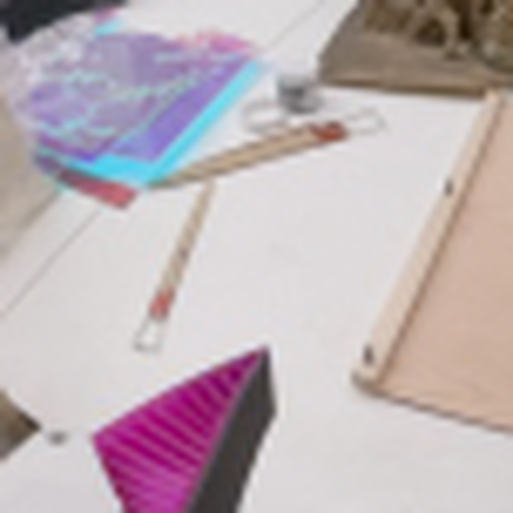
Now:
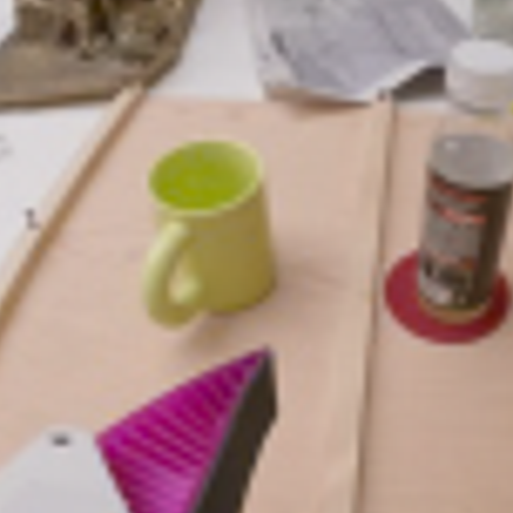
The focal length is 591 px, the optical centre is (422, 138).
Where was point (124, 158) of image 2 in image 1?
[504, 148]
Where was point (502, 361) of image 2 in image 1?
out of view
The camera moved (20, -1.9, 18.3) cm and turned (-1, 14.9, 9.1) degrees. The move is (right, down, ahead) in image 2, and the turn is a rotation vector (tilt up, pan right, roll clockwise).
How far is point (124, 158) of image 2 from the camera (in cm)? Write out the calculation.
Match in image 1: (504, 148)
Lens distortion: too large to triangulate
Depth by eye ≈ 51.3 cm
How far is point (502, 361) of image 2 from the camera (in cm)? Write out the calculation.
Match in image 1: out of view, so can't triangulate
Depth by eye ≈ 37.0 cm
